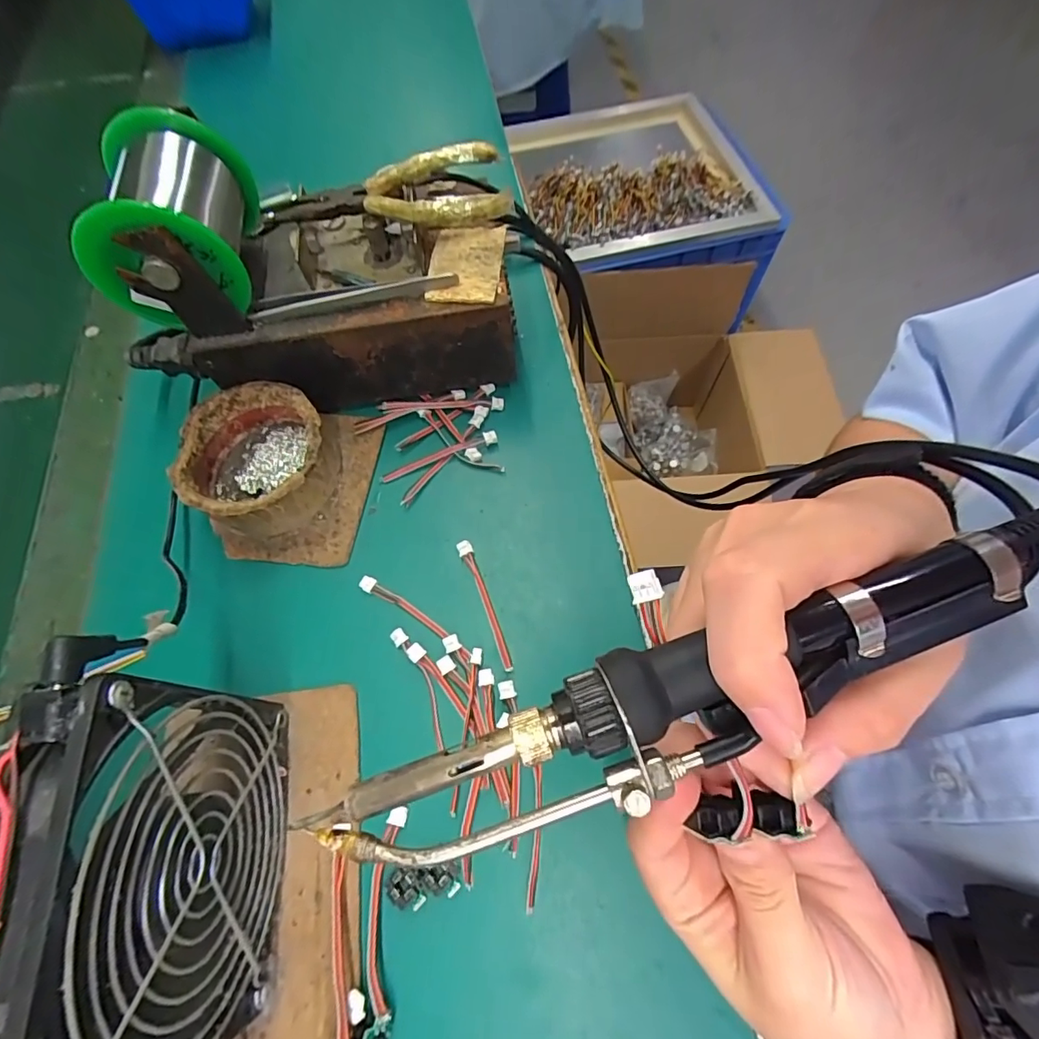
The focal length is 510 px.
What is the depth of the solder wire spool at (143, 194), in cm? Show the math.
Endpoints: (164, 107), (164, 325)
True span ≈ 11.2 cm
Apparent span = 325 - 107 = 218 px
Distance = focal length · true span / apparent span = 510 · 11.2 / 218 = 26.2 cm
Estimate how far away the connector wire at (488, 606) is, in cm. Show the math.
Endpoints: (461, 540), (513, 671)
True span ≈ 7.7 cm
Apparent span = √((513 - 461)² + (671 - 540)²) = 141 px
Distance = focal length · true span / apparent span = 510 · 7.7 / 141 = 27.9 cm
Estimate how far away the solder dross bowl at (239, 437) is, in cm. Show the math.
Endpoints: (178, 449), (319, 449)
True span ≈ 8.3 cm
Apparent span = 319 - 178 = 141 px
Distance = focal length · true span / apparent span = 510 · 8.3 / 141 = 30.0 cm
